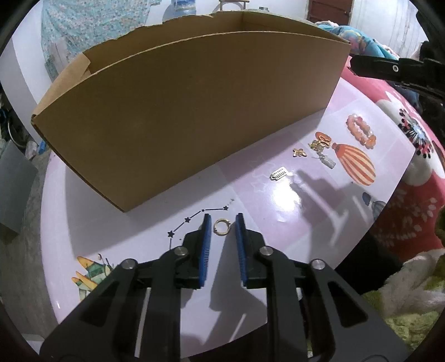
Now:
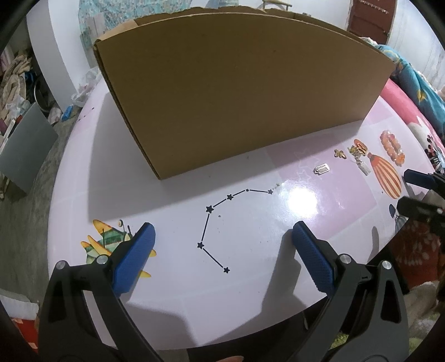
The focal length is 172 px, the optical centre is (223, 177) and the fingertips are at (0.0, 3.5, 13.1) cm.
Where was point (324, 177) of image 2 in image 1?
[282, 181]
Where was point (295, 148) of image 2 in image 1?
[248, 157]
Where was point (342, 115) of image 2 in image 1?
[299, 111]
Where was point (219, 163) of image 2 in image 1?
[174, 187]
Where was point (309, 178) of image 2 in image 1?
[265, 186]
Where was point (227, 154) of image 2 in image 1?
[180, 177]
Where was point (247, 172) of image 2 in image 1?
[202, 192]
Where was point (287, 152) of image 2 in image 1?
[240, 163]
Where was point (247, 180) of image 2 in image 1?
[202, 200]
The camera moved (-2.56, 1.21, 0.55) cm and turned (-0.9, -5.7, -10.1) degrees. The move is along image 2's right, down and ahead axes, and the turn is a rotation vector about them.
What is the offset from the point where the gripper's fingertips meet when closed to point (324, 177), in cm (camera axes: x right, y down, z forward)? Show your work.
In image 1: (282, 181)
Lens distortion: too large to triangulate
Depth by eye ≈ 13.7 cm
Right of the camera ≈ 9.2 cm
Down from the camera ≈ 0.0 cm
Offset = (right, down, depth) - fingertips = (9.2, 0.0, 13.7) - (0.0, 3.5, 13.1) = (9.2, -3.5, 0.6) cm
Between the fingers? no
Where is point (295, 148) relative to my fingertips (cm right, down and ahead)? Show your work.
In image 1: (248, 157)
Lens distortion: too large to triangulate
Depth by eye ≈ 15.2 cm
Right of the camera ≈ 6.8 cm
Down from the camera ≈ -2.8 cm
Offset = (right, down, depth) - fingertips = (6.8, -2.8, 15.2) - (0.0, 3.5, 13.1) = (6.8, -6.3, 2.1) cm
Between the fingers? no
